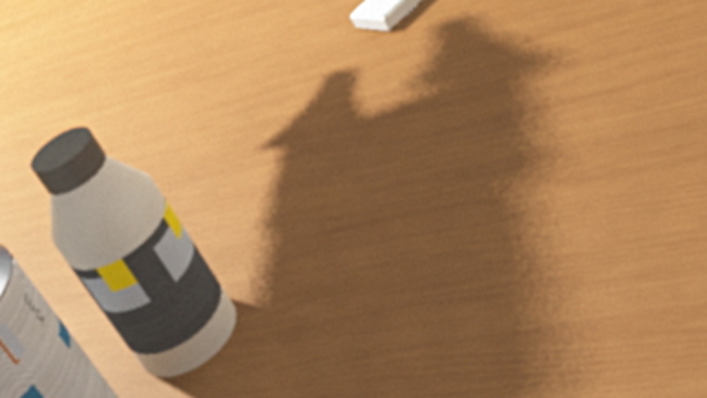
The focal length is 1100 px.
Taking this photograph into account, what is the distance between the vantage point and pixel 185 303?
0.484 metres

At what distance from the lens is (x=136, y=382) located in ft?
1.665

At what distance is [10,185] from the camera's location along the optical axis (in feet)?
2.393

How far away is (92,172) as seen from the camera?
1.484 feet

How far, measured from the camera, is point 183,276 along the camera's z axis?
18.94 inches

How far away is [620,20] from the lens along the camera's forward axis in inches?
22.56

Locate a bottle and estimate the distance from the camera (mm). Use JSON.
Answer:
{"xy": [132, 254], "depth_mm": 462}

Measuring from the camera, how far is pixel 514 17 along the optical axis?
620 mm

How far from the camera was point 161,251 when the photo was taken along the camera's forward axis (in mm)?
471
